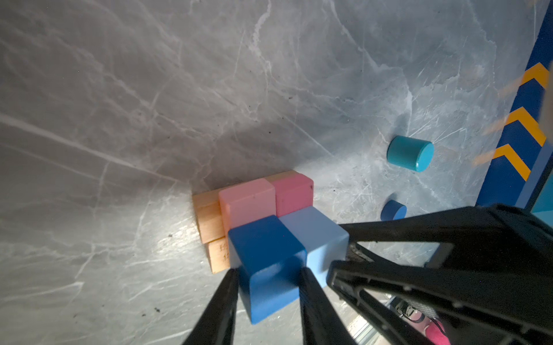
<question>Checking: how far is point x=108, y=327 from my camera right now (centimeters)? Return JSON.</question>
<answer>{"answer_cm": 11.8}</answer>
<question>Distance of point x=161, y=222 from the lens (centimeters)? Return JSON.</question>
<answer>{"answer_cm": 11.4}</answer>
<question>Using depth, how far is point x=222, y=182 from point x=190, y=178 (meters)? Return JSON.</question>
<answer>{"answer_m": 0.020}</answer>
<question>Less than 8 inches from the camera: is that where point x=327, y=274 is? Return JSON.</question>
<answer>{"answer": true}</answer>
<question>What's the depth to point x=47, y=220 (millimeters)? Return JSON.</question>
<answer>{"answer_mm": 89}</answer>
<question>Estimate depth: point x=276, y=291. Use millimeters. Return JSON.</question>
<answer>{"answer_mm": 89}</answer>
